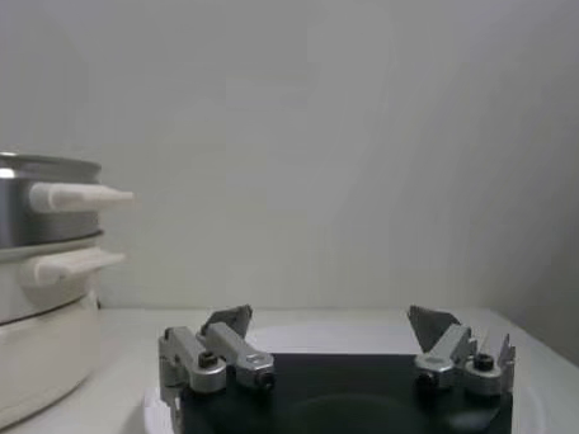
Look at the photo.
quick q: the spot at (568, 383) farther from cam than the spot at (285, 334)? Reply YES or NO. NO
Depth to the plate near (335, 340), please. Around 50.9 cm
I'd like the distance from the camera to the spot at (546, 399). Around 37.4 cm
The spot at (459, 284) is how far from the camera? Around 69.0 cm
